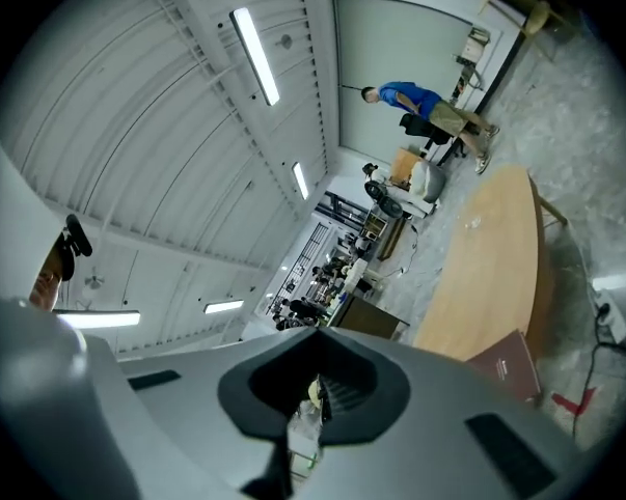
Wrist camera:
### Does the spot at [268, 192] appear closer to the camera than the spot at [219, 204] in this picture?
Options: Yes | No
No

### Does the spot at [311, 260] appear closer to the camera than the spot at [230, 122] in this picture?
Options: No | Yes
No

### Does the spot at [306, 212] appear closer to the camera than the spot at [249, 242] in this picture?
Options: Yes | No
No

### depth of the spot at [324, 256]
Options: 22.78 metres | 13.37 metres | 4.61 metres | 7.85 metres
4.61 metres

### In the actual world, the spot at [249, 242] is how far from the spot at [219, 204]?
Options: 0.27 metres | 0.55 metres | 2.19 metres | 1.09 metres
1.09 metres

